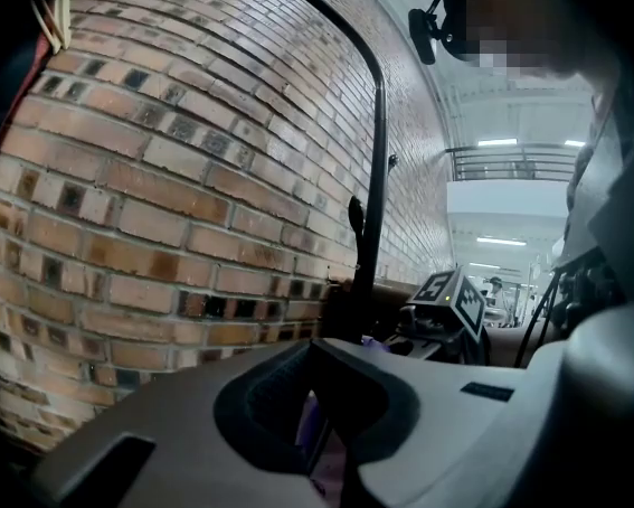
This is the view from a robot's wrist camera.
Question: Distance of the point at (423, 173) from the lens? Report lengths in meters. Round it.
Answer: ~1.27 metres.

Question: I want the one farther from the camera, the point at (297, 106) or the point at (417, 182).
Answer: The point at (417, 182).

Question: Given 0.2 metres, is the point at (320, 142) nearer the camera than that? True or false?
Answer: False.

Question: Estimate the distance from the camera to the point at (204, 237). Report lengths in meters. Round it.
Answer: ~0.27 metres.

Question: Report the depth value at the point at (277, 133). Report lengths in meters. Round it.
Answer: ~0.35 metres.

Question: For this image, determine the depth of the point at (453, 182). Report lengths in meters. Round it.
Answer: ~2.66 metres.

